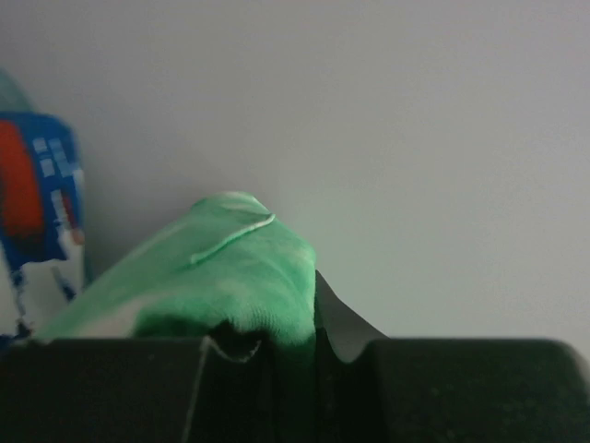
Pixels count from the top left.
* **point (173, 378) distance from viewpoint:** 3 centimetres.
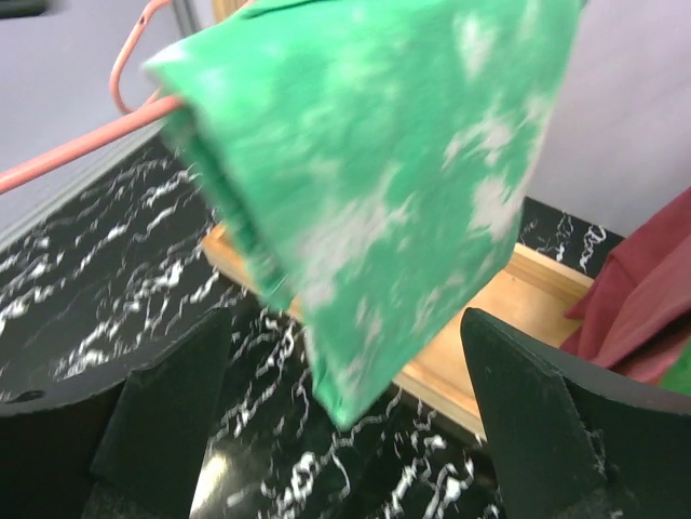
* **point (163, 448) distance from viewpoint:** 10 centimetres.
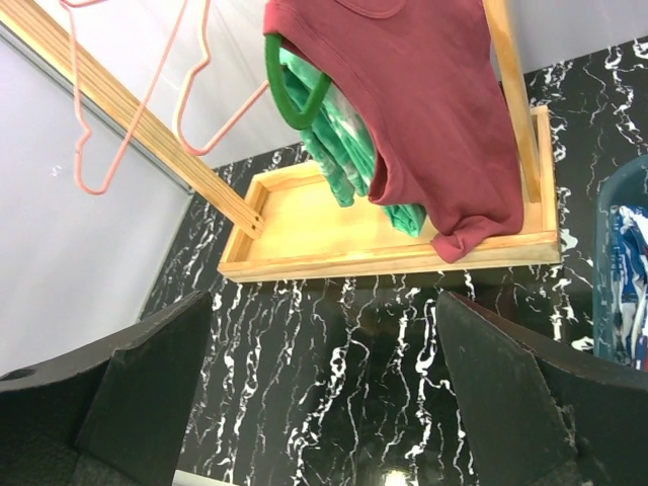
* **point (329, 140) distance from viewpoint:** 45 centimetres.
